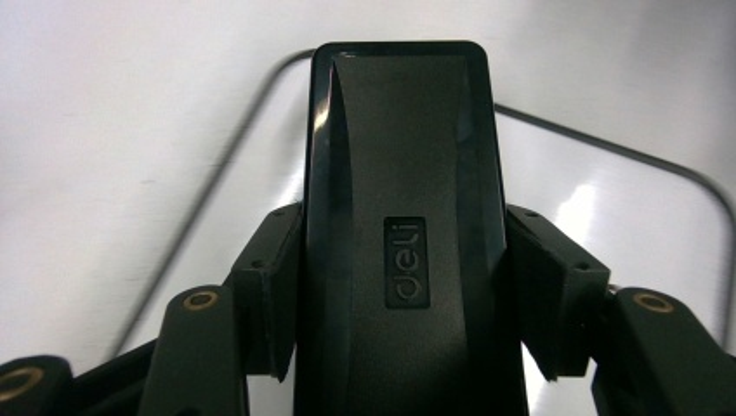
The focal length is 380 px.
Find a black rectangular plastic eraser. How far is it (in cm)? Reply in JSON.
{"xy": [403, 234], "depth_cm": 8.1}
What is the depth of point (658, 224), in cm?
12.0
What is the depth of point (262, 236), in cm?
7.9
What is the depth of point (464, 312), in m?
0.08
